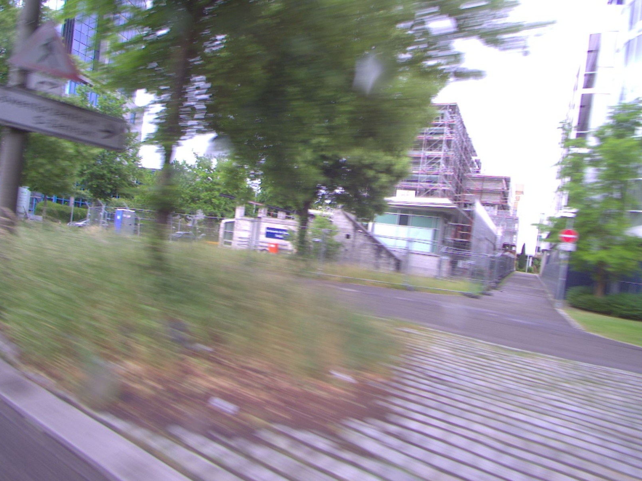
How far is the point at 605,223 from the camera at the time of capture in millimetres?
18679

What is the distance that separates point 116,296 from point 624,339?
11.0 metres

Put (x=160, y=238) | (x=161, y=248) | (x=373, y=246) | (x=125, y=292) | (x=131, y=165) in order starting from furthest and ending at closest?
(x=131, y=165), (x=373, y=246), (x=160, y=238), (x=161, y=248), (x=125, y=292)

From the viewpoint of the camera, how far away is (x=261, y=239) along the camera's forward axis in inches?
1244

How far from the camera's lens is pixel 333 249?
26.3 m

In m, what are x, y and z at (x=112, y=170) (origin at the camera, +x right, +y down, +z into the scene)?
(-17.21, -5.53, 33.11)

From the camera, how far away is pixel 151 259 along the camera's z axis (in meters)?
4.68

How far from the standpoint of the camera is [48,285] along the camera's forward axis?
159 inches

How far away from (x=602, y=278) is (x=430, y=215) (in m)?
12.4

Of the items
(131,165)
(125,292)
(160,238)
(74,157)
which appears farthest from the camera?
(131,165)

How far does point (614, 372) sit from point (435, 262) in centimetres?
2260

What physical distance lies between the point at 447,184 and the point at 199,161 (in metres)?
30.4

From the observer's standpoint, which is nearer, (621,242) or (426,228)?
(621,242)

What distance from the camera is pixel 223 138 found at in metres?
6.70

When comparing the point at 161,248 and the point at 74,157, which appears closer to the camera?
the point at 161,248

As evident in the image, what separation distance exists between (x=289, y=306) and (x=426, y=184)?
49331mm

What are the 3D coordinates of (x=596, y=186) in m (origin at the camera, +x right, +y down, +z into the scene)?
(13.53, -2.53, 19.29)

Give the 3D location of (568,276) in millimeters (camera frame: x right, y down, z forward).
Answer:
(14596, 2057, 23058)

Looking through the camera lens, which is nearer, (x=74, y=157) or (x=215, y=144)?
(x=215, y=144)

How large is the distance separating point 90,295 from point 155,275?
2.44 ft

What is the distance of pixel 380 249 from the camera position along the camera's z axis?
2700 centimetres

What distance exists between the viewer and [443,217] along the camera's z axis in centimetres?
2839

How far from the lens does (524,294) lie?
25.4 meters
